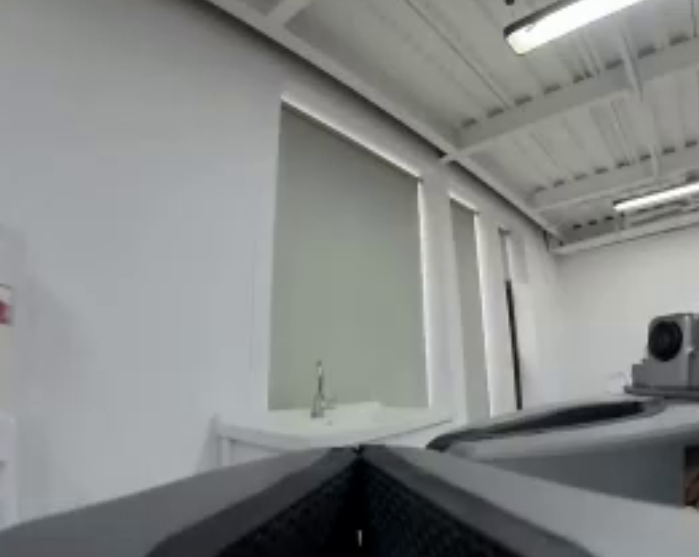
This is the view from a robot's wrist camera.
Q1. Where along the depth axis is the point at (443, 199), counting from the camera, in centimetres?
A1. 341.0 cm

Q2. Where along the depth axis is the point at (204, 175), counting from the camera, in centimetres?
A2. 172.3 cm

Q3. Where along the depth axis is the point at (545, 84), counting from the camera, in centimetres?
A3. 266.7 cm

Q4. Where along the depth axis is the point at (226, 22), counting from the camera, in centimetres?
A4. 191.6 cm

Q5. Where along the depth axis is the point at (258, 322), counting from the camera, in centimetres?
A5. 182.0 cm

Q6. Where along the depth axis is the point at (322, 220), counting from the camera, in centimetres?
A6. 234.5 cm

